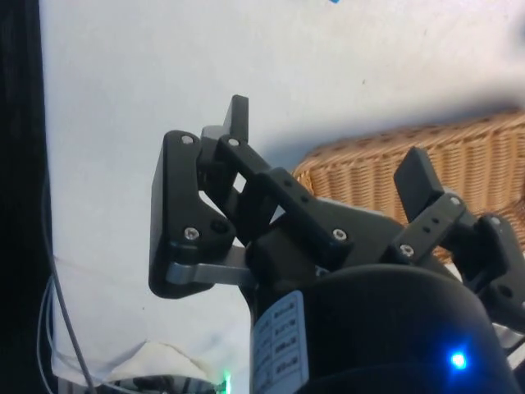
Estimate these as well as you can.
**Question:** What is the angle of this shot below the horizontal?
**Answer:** 47°

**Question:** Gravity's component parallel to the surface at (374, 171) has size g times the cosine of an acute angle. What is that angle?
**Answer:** 87°

